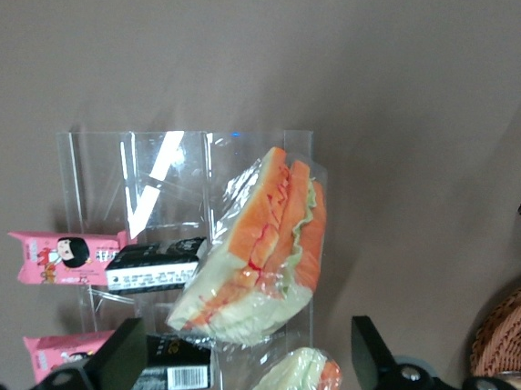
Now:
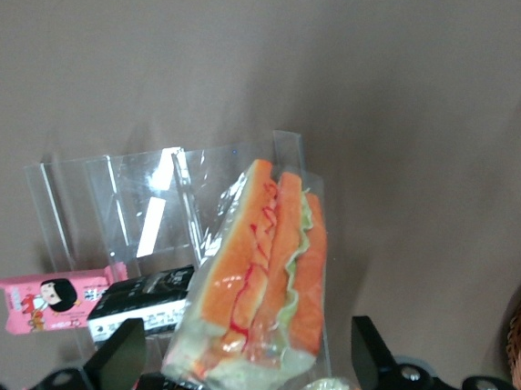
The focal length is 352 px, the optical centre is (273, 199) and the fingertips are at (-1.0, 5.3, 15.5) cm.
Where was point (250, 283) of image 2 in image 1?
[266, 235]
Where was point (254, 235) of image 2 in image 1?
[270, 203]
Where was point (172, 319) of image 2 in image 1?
[180, 279]
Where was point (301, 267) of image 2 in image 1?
[305, 232]
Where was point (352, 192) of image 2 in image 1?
[347, 195]
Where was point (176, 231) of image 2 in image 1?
[184, 209]
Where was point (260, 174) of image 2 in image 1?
[276, 158]
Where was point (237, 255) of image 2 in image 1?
[256, 214]
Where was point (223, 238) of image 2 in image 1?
[245, 201]
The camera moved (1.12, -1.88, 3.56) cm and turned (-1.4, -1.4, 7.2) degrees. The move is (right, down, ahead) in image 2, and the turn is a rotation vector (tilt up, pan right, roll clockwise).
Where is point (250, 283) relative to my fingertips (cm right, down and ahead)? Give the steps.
Match in image 1: (266, 235)
Lens distortion: small
Without the rotation = (266, 235) rotated by (1.4, 1.4, -7.2) degrees = (279, 226)
Disparity in y = 226 - 283 = -57 px
Pixels from centre = 226 - 199 = 27 px
Depth = (focal length × move down - pixels from centre × move ahead) / disparity = (352 × (-1.88) - 27 × 3.56) / (-57) = (-661.76 - 96.12) / (-57) = -757.88 / (-57) = 13.3 cm
Right of the camera = (x - centre x) × depth / focal length = (250 - 273) × 13.3 / 352 = -0.9 cm
Down from the camera = (y - centre y) × depth / focal length = (283 - 199) × 13.3 / 352 = 3.2 cm
From the fingertips = (right, down, depth) - fingertips = (-0.9, 3.2, 13.3) - (-1.0, 5.3, 15.5) = (0.1, -2.1, -2.2) cm
Is that point where the fingertips would close? no
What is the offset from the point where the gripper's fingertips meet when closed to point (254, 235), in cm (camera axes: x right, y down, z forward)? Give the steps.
Match in image 1: (270, 203)
Lens distortion: small
Without the rotation = (270, 203) rotated by (1.4, 1.4, -7.2) degrees = (279, 194)
Disparity in y = 194 - 235 = -41 px
Pixels from centre = 194 - 199 = -5 px
Depth = (focal length × move down - pixels from centre × move ahead) / disparity = (352 × (-1.88) - (-5) × 3.56) / (-41) = (-661.76 - (-17.8)) / (-41) = -643.96 / (-41) = 15.7 cm
Right of the camera = (x - centre x) × depth / focal length = (254 - 273) × 15.7 / 352 = -0.8 cm
Down from the camera = (y - centre y) × depth / focal length = (235 - 199) × 15.7 / 352 = 1.6 cm
From the fingertips = (right, down, depth) - fingertips = (-0.8, 1.6, 15.7) - (-1.0, 5.3, 15.5) = (0.2, -3.7, 0.2) cm
Is that point where the fingertips would close? no
